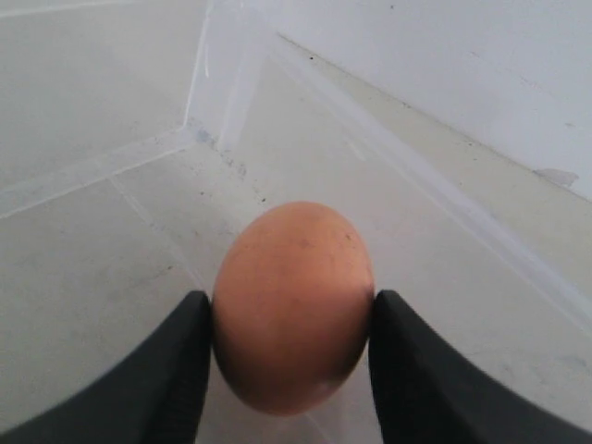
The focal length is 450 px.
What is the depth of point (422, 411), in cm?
8.3
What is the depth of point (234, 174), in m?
0.20
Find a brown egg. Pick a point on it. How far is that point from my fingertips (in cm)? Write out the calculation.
Where the fingertips would meet: pixel (292, 323), depth ≈ 12.0 cm
Brown egg: pixel (294, 289), depth ≈ 10.2 cm
Ahead = object depth - fingertip depth = 10.2 - 12.0 = -1.8 cm
Right of the fingertips ≈ 0.1 cm
Down from the fingertips ≈ -1.3 cm
Total distance = sqrt(ahead^2 + right^2 + down^2) = sqrt((-1.8)^2 + 0.1^2 + (-1.3)^2) = 2.2 cm
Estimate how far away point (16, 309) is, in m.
0.13
